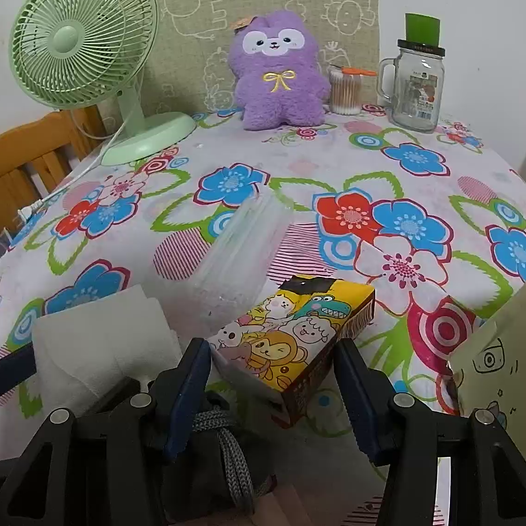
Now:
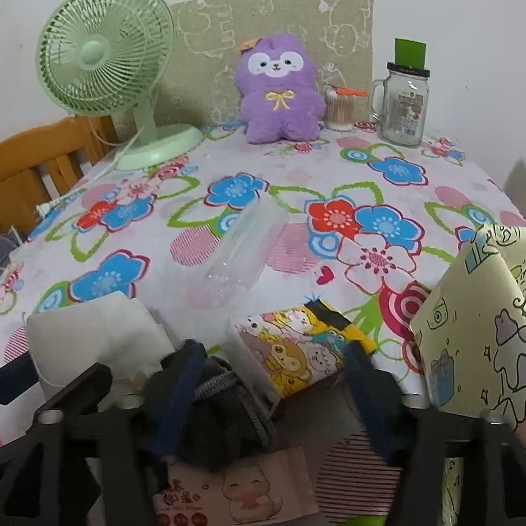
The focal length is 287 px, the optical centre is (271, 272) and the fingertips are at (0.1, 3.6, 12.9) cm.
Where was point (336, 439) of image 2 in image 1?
[354, 502]
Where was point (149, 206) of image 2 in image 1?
[133, 206]
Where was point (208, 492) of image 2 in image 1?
out of view
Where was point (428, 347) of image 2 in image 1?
[471, 392]
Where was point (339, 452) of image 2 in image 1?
[360, 517]
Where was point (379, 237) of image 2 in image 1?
[402, 239]
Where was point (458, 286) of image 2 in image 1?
[525, 328]
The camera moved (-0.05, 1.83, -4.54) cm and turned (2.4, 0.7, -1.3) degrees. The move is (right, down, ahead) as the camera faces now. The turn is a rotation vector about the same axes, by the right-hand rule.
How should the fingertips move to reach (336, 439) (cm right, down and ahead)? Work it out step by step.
Same point in image 1: (354, 502)
Lens distortion: too large to triangulate
Depth by eye ≈ 13.7 cm
Right of the camera ≈ 3.6 cm
Down from the camera ≈ 9.3 cm
Offset = (right, down, depth) - fingertips = (3.6, 9.3, 13.7) - (0.1, 3.6, 12.9) = (3.5, 5.7, 0.8) cm
Would the fingertips close on that exact spot? no
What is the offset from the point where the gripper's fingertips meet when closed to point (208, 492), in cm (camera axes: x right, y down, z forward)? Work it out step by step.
Same point in image 1: out of view, so can't triangulate
Depth by eye ≈ 11.2 cm
Right of the camera ≈ -3.3 cm
Down from the camera ≈ 11.2 cm
Offset = (right, down, depth) - fingertips = (-3.3, 11.2, 11.2) - (0.1, 3.6, 12.9) = (-3.4, 7.6, -1.7) cm
Would the fingertips close on that exact spot? no
